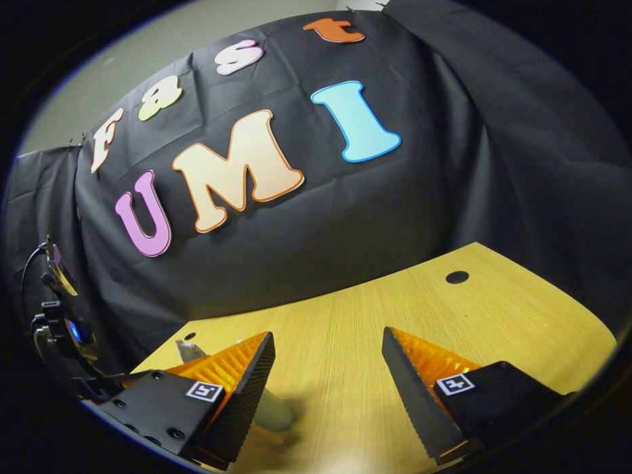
more distant of the point at (175, 179) / the point at (163, 342): The point at (163, 342).
the point at (370, 352) depth: 268 millimeters.
direct distance the point at (412, 133)–the point at (175, 179): 707 millimeters.
farther one between the point at (209, 303) and the point at (385, 105): The point at (209, 303).
Euclidean distance the point at (163, 342) to the point at (385, 105): 1250 millimeters.
depth to the point at (412, 133): 464 millimeters.
